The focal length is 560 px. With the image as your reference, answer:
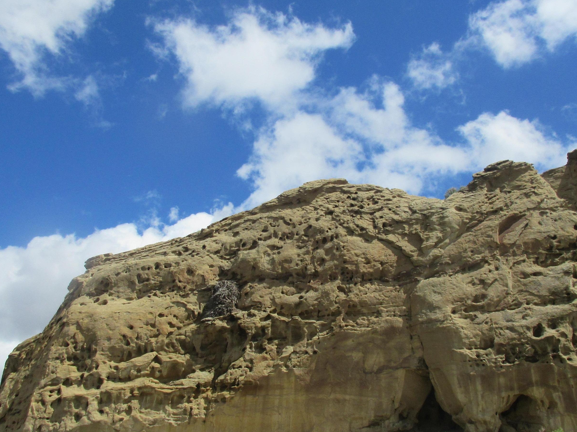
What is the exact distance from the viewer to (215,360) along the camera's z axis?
19.2 meters

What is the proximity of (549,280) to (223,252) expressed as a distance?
471 inches

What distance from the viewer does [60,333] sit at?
20517 mm

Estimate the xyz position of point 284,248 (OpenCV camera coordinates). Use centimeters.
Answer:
(-14, 121, 2076)

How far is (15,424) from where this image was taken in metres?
19.3

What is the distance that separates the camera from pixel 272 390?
17.4 meters

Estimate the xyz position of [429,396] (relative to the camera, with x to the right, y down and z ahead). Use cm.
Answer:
(446, 570, 1730)

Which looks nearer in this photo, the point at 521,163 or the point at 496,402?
the point at 496,402

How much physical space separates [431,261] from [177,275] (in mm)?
9582

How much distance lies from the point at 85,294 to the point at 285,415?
9939 mm

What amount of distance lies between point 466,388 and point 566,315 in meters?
3.38

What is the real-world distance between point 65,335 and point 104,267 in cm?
413

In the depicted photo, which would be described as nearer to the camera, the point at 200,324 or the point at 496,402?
the point at 496,402

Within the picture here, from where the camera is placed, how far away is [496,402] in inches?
585

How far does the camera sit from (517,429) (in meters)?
14.6

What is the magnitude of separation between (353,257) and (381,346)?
3.39m

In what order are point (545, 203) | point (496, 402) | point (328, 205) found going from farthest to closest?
point (328, 205) > point (545, 203) > point (496, 402)

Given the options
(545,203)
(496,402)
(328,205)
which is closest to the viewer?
(496,402)

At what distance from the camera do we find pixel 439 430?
16408 millimetres

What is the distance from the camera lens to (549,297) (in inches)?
613

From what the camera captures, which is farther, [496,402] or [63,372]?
[63,372]

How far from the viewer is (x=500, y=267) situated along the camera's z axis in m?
16.8

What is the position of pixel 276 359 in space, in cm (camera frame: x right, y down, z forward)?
(-39, 464, 1794)
